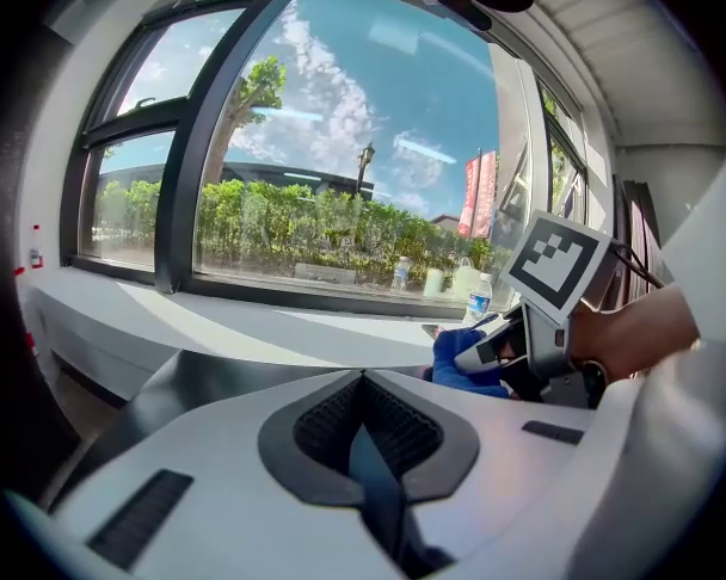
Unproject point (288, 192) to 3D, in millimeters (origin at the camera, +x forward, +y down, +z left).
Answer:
(559, -341, 262)

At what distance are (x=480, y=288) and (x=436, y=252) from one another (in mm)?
332

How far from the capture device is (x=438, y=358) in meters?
0.220

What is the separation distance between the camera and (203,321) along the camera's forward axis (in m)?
0.360

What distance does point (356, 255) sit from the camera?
68.5cm

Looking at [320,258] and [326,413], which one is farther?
[320,258]

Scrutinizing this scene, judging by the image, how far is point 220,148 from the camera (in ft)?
1.451

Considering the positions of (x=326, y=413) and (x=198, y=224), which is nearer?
(x=326, y=413)

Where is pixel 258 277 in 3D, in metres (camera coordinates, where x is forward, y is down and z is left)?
(0.610, -0.044, 0.385)

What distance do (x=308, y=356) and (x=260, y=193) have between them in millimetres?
564

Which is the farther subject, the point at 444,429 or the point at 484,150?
the point at 484,150

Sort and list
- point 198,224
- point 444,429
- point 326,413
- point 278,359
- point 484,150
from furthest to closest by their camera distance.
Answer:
point 484,150
point 198,224
point 278,359
point 326,413
point 444,429

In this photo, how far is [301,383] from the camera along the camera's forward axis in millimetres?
90

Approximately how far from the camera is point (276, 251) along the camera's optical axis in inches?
23.90

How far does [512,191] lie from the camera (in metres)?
0.801

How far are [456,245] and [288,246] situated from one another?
73.8 cm

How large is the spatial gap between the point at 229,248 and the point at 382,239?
1.901 ft

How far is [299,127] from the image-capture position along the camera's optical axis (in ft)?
1.615

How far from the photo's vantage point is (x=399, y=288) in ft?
2.524

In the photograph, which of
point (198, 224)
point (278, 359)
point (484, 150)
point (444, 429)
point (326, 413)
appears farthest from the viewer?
point (484, 150)

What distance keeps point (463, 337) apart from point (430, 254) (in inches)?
24.49

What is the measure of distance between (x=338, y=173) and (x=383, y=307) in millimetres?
520

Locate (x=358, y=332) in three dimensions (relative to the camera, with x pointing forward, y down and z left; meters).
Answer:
(0.501, 0.120, 0.012)
